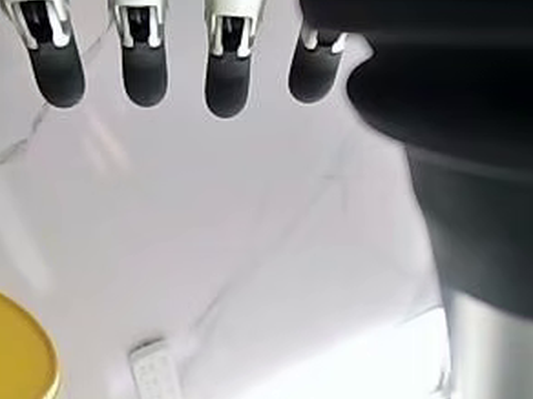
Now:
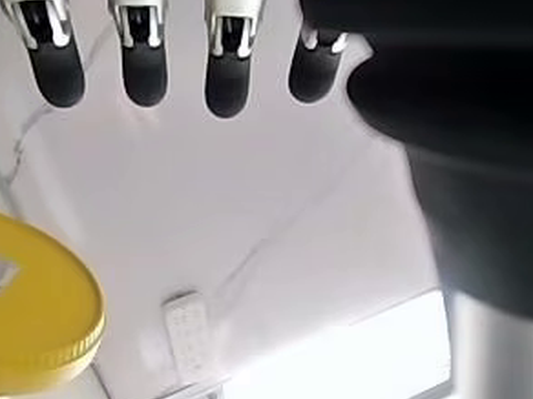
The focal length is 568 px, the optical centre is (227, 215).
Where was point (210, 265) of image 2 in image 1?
[177, 309]
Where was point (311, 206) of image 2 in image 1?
[277, 246]
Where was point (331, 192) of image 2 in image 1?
[296, 231]
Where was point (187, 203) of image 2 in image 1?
[151, 248]
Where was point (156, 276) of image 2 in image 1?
[121, 323]
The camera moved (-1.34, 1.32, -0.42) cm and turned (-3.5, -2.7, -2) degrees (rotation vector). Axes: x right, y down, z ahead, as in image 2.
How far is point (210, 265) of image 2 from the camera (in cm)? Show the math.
Same point in image 1: (177, 309)
Lens distortion: small
With the camera's turn undone = (177, 309) rotated by (3.5, 2.7, 2) degrees = (202, 272)
Disparity in x = 202 − 210 = -8 px, too small to triangulate
Depth ≈ 95.0 cm
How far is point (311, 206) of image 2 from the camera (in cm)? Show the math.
Same point in image 1: (277, 246)
Lens distortion: small
With the camera's turn undone = (277, 246) rotated by (3.5, 2.7, 2) degrees = (303, 214)
Disparity in x = 303 − 311 = -8 px, too small to triangulate
Depth ≈ 95.7 cm
